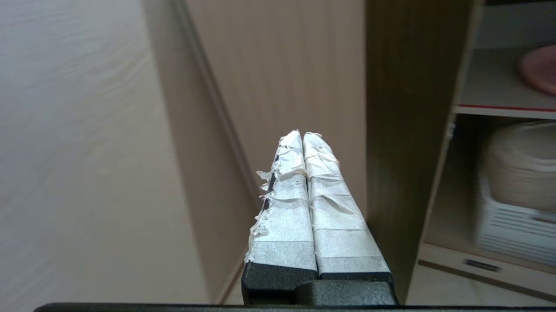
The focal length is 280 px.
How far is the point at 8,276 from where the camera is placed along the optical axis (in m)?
0.360

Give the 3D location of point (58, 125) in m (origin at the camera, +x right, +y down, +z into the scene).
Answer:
(-0.302, -0.047, 0.379)

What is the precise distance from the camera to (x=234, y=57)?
0.521 meters

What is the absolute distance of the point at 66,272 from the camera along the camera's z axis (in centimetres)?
42.2

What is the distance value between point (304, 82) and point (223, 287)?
2.162 ft

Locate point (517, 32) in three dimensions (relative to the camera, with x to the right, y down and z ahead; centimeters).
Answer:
(56.4, -30.2, 66.4)

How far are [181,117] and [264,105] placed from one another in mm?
172

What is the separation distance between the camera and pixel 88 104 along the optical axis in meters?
0.408

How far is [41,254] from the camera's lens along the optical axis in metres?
0.388

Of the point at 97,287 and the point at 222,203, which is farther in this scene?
the point at 222,203

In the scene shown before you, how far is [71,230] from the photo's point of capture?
419 millimetres

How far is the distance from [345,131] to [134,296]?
1.727ft

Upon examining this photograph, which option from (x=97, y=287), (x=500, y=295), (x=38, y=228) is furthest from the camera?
(x=500, y=295)

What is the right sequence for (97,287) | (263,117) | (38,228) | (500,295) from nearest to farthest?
(38,228), (97,287), (263,117), (500,295)

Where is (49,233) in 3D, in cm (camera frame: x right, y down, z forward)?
(-32.7, 10.6, 39.2)

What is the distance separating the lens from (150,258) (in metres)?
0.567

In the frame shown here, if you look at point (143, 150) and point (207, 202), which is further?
point (207, 202)

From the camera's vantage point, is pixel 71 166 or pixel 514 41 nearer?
pixel 71 166

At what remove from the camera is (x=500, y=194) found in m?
0.645

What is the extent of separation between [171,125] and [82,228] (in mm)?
234

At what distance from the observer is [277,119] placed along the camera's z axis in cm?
59.5

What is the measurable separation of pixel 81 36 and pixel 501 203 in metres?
0.861

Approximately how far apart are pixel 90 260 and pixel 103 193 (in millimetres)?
112
